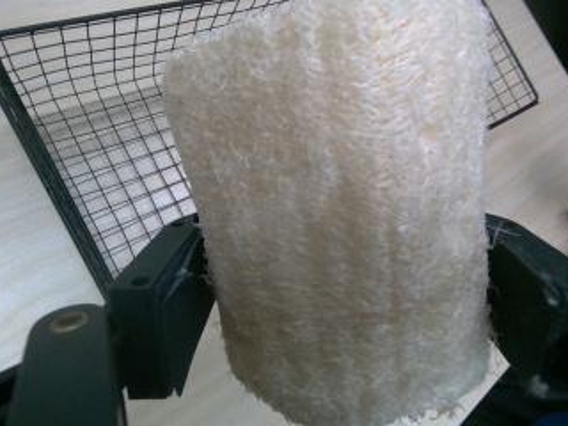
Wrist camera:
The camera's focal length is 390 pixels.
The estimated depth of the point at 565,105 from the camera is 18.6 in.
The point at 222,87 is at a depth of 2.4 in.
The point at 457,322 appears at a camera distance of 2.8 in.
From the point at 251,396 to the point at 457,322 it is 8.6 in.
